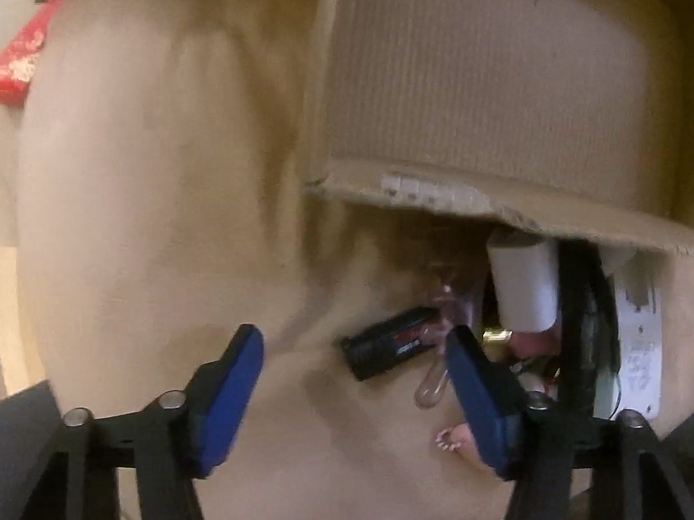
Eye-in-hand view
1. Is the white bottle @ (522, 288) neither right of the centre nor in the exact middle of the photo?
no
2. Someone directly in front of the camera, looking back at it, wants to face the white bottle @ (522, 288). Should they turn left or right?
left
